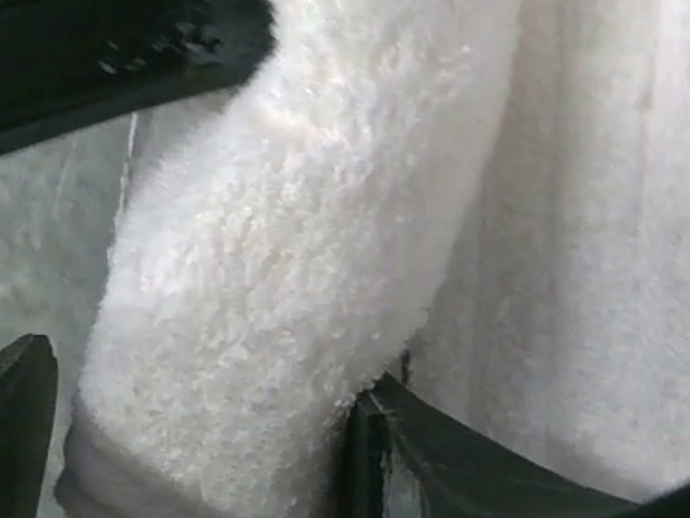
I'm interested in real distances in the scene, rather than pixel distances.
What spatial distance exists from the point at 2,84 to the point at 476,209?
0.270ft

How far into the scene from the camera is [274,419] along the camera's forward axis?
117mm

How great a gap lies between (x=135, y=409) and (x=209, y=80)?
0.176 ft

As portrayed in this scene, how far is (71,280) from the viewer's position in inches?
11.22

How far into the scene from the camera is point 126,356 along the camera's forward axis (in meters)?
0.118

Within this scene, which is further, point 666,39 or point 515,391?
point 515,391

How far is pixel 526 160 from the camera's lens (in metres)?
0.137

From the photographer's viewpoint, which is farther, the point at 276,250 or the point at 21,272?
the point at 21,272

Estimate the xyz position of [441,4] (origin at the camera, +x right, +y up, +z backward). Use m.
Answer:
(0.013, 0.035, -0.114)

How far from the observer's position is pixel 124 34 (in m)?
0.124

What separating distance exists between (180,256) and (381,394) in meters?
0.035

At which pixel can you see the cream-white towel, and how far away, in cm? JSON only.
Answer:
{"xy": [565, 148], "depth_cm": 13.2}

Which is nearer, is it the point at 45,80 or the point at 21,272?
the point at 45,80

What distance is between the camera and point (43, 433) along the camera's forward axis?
135 mm

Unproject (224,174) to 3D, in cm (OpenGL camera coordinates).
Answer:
(-1.8, 1.2, -11.8)

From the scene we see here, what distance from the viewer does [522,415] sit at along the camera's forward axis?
0.143m

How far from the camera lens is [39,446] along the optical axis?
13.3 centimetres
